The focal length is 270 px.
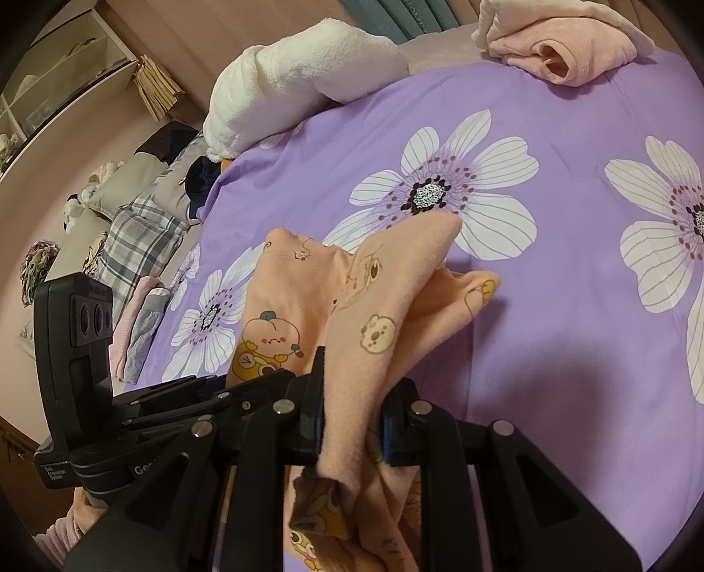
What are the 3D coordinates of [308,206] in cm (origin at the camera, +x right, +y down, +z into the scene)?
(-6.5, -11.9, 37.7)

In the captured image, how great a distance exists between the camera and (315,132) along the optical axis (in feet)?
1.351

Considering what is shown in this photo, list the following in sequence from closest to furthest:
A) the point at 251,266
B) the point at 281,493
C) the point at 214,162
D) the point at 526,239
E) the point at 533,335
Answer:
the point at 281,493
the point at 533,335
the point at 526,239
the point at 251,266
the point at 214,162

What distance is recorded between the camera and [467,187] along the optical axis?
0.228 meters

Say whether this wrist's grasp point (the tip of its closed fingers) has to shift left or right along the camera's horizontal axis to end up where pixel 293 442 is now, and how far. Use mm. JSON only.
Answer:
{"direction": "left", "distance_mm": 19}

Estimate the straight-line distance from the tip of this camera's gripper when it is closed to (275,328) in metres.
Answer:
0.066

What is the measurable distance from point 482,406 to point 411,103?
0.376 meters

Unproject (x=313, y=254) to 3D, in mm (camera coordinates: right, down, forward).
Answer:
(-31, -26, 204)

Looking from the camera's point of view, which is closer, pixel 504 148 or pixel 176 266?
pixel 504 148

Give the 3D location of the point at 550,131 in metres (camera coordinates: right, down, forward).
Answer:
(0.212, -0.168, 0.194)

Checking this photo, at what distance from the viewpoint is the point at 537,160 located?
0.196 m

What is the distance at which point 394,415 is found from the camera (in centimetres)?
7.9

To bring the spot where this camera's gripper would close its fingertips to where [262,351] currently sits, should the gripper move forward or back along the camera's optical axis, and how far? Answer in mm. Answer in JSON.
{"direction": "forward", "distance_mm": 34}

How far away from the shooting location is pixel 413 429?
0.076m

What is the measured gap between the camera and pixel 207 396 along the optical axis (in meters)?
0.150

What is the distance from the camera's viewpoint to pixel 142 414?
0.383 ft

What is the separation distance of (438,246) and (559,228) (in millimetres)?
133

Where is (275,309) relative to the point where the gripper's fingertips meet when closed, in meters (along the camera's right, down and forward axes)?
(-0.053, -0.023, 0.046)

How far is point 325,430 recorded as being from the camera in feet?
0.250

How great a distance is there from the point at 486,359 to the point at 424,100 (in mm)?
343

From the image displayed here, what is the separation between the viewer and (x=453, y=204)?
0.229 meters

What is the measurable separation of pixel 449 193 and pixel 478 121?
11.6 cm

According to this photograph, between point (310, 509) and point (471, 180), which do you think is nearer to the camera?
point (310, 509)

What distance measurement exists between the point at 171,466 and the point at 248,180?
560 mm

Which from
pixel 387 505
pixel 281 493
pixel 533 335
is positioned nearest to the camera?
pixel 281 493

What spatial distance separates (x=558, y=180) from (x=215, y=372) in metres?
0.404

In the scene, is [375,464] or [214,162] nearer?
[375,464]
